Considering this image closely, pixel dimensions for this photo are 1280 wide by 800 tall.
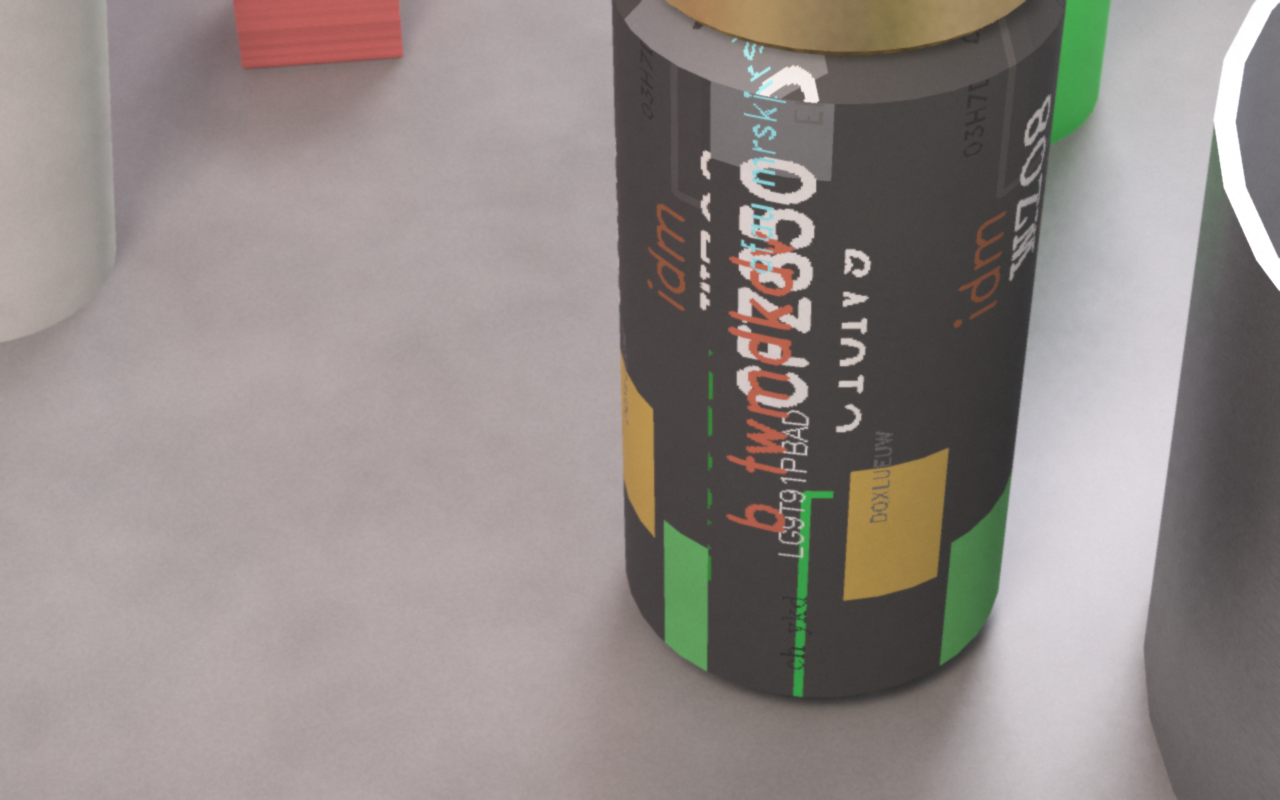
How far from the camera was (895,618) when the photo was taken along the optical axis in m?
0.421

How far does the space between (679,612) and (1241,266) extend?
0.410 ft

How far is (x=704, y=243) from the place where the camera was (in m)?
0.374

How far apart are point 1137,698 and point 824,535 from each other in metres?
0.073

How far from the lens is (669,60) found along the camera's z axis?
0.359 metres

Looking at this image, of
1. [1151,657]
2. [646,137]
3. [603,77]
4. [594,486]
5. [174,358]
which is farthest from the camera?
[603,77]

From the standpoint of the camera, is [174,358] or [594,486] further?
[174,358]

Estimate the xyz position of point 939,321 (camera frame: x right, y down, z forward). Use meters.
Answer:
(0.046, -0.012, 0.380)

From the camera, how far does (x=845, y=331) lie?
14.83 inches

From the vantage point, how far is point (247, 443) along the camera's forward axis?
1.616 ft

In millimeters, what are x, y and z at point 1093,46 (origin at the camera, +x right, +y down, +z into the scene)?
(103, -81, 560)

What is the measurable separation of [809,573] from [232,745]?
0.107 metres

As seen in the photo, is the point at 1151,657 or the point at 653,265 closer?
the point at 653,265

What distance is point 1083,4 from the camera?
54.7cm

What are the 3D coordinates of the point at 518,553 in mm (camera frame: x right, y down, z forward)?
(-23, 29, 468)

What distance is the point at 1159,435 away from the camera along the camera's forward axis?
0.491 metres

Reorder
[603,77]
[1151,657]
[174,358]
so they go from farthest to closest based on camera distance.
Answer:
[603,77] → [174,358] → [1151,657]

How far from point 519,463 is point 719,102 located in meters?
0.147

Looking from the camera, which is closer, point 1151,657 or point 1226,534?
point 1226,534

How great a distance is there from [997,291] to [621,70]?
0.068m

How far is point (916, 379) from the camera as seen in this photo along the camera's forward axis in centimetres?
38.6

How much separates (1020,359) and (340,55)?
0.244 meters

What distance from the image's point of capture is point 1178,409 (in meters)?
0.405
